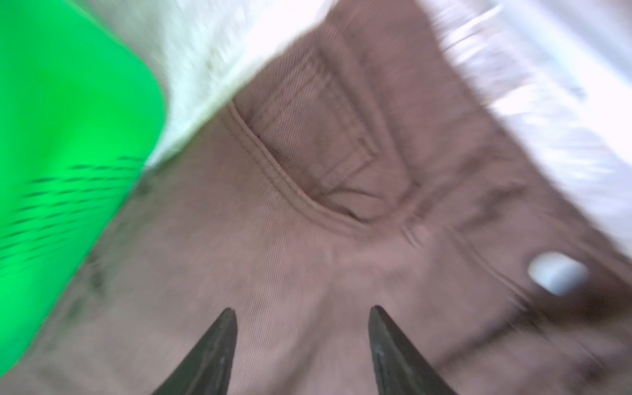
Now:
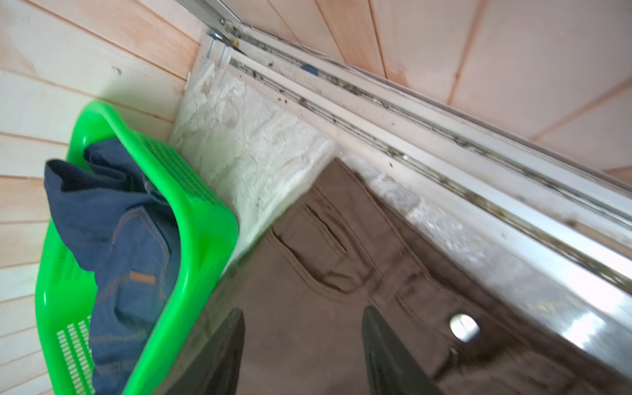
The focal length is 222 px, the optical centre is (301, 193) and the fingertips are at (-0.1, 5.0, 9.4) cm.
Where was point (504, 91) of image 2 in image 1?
out of view
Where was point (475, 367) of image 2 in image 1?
[552, 329]
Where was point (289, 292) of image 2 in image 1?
[258, 220]
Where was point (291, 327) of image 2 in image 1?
[256, 275]
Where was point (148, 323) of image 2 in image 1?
out of view
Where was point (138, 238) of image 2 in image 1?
out of view
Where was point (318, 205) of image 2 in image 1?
[344, 48]
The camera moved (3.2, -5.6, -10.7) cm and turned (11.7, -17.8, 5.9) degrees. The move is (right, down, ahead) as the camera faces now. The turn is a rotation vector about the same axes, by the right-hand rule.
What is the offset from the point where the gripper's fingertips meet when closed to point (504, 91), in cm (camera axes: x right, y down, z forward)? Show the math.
Match in image 1: out of view, so can't triangulate
Depth ≈ 15.2 cm
Right of the camera ≈ 14.0 cm
Down from the camera ≈ -6.6 cm
Offset = (right, down, depth) − fingertips = (14.0, -6.6, 15.2) − (-0.1, 5.0, 9.4) = (14.1, -11.6, 5.8) cm
Between the fingers? no
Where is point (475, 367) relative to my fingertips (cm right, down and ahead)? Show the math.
Match in image 1: (552, 329)
Lens distortion: small
Without the rotation = (552, 329) rotated by (-11.7, 17.8, -5.9) degrees = (976, 492)
Parallax in x = 976 − 475 = 501 px
Pixels from centre = 976 − 301 = 675 px
Depth = (focal length × move right − pixels from centre × move ahead) / parallax = (222 × 3.2 − 675 × (-10.7)) / 501 = (710.4 − (-7222.5)) / 501 = 7932.9 / 501 = 15.8 cm
Right of the camera ≈ 12.5 cm
Down from the camera ≈ 11.7 cm
Offset = (right, down, depth) − fingertips = (12.5, 11.7, 15.8) − (-0.1, 5.0, 9.4) = (12.6, 6.7, 6.4) cm
Between the fingers? no
